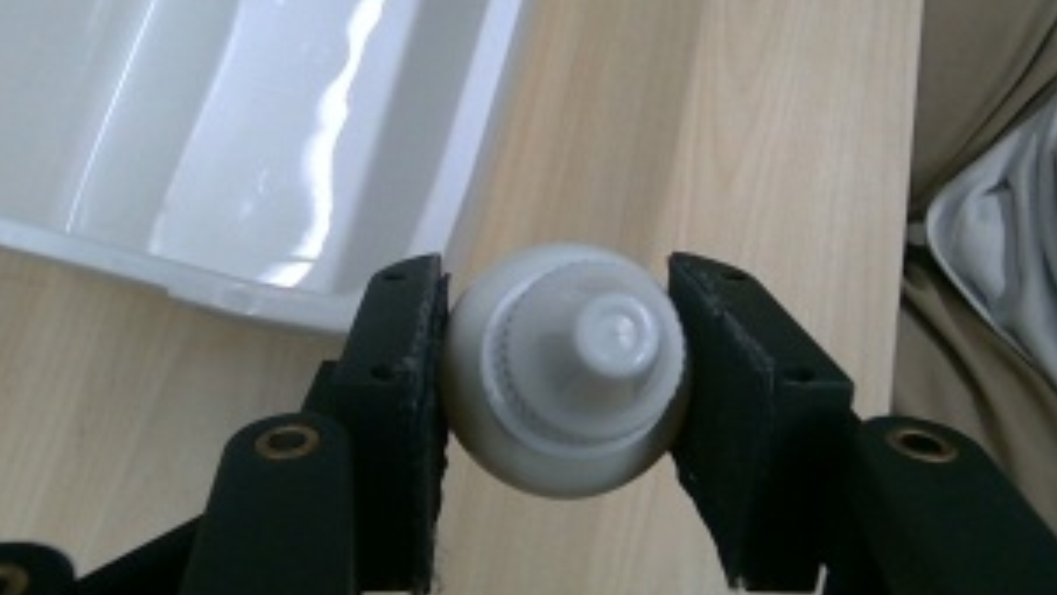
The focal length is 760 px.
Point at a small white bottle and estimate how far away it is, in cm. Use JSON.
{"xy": [565, 362], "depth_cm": 8.1}
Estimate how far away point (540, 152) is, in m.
0.30
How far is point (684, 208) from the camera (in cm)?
28.9
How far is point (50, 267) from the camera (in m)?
0.29
